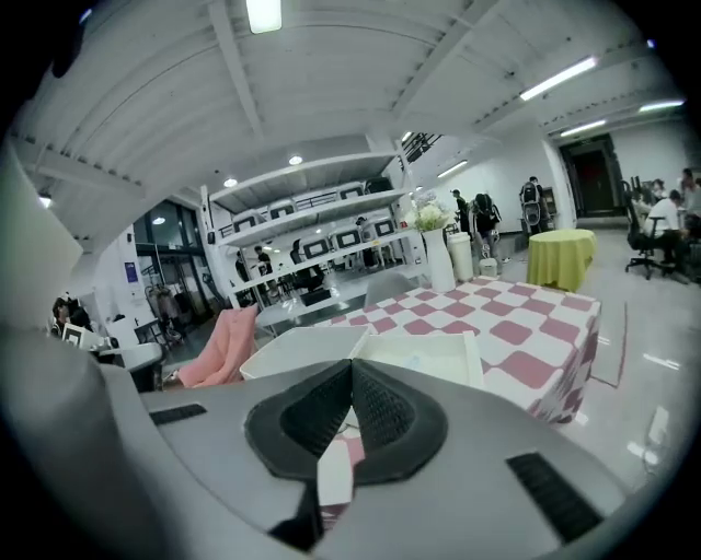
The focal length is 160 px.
Query: Find the difference in distance from the camera, the spot at pixel <392, 233> versus the spot at pixel <397, 298>.
Result: 3.5ft
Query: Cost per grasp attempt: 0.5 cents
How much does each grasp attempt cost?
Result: Each grasp attempt costs 0.5 cents.
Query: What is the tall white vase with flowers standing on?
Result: the checkered tablecloth
Query: What distance is the box located at <422, 353> from the camera at?
Result: 1.0ft
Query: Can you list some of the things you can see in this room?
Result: tables, shelves, flowers, chairs, people, ceiling lights
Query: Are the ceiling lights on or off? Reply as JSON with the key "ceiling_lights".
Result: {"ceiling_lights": "on"}
